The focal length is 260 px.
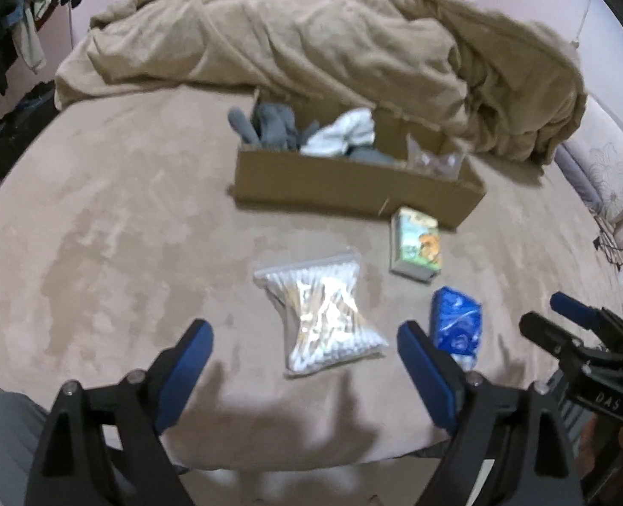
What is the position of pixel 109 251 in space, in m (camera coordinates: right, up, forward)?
(-0.180, 0.002, 0.184)

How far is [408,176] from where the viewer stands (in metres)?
0.213

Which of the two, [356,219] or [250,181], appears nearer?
[250,181]

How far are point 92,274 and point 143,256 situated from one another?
0.179 ft

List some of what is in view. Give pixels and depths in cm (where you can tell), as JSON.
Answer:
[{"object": "rumpled tan duvet", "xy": [305, 43], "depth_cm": 31.5}, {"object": "patterned pillow", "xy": [607, 167]}, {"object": "tan bed cover", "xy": [113, 234], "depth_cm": 19.3}, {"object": "cardboard box", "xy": [347, 184], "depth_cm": 22.4}, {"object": "small green packet", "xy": [417, 245], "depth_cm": 22.1}, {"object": "blue pouch", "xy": [456, 325], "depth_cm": 20.0}]

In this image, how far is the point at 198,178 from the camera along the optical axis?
0.249 metres

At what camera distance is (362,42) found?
0.313 metres

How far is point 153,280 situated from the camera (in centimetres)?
18.3

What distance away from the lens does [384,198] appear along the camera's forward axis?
239 mm

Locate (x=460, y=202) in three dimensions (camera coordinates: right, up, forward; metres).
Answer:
(0.157, 0.053, 0.241)

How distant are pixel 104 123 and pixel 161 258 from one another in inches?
12.08

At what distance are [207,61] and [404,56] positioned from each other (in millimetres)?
317

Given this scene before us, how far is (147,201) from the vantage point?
21.9 cm

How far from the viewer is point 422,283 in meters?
0.234

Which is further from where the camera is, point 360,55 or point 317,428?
point 360,55

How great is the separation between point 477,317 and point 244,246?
0.226 metres

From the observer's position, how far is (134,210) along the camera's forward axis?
210 mm

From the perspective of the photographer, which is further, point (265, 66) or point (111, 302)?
point (265, 66)
